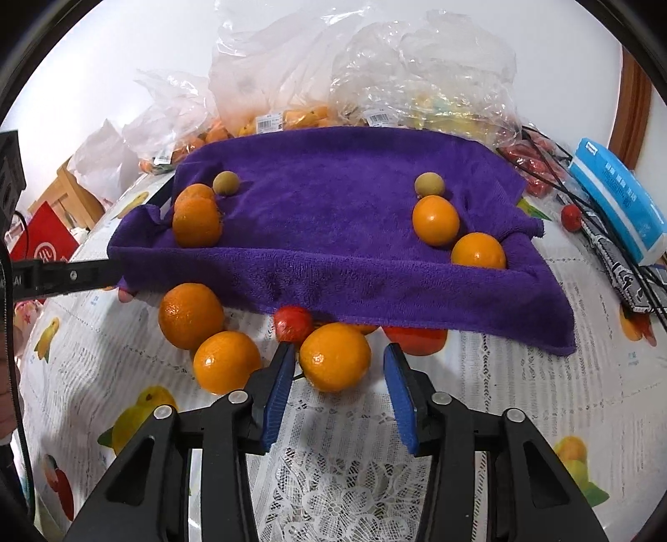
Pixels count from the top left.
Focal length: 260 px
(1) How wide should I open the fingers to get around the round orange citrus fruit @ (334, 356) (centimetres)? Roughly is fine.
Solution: 3 cm
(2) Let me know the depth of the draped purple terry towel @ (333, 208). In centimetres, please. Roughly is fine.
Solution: 20 cm
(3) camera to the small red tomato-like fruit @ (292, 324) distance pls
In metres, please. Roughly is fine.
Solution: 0.12 m
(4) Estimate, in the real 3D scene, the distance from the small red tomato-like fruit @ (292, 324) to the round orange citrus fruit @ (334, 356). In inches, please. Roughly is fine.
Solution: 1 in
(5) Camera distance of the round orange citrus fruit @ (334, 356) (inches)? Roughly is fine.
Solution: 4 in
